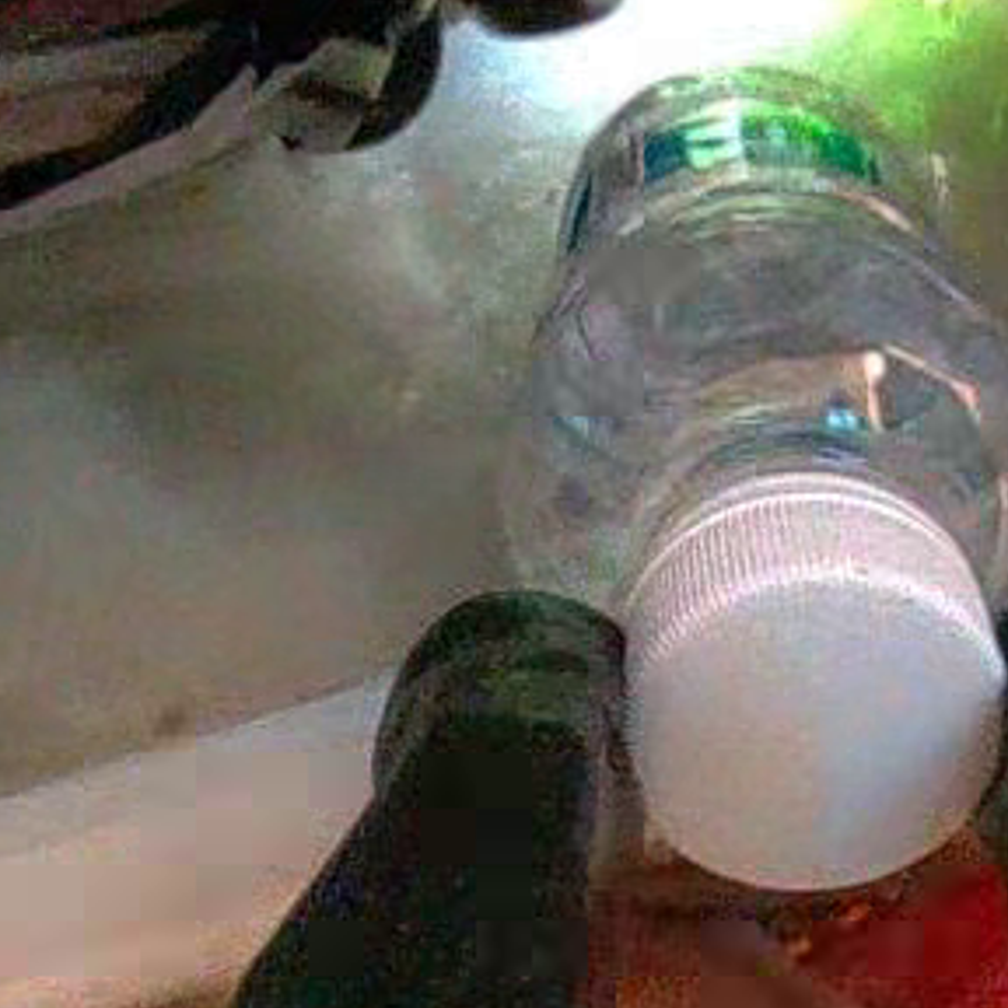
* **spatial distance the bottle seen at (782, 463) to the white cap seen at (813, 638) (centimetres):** 1.8
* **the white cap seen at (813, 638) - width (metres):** 0.024
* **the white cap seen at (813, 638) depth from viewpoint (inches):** 3.6
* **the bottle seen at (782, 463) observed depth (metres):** 0.105
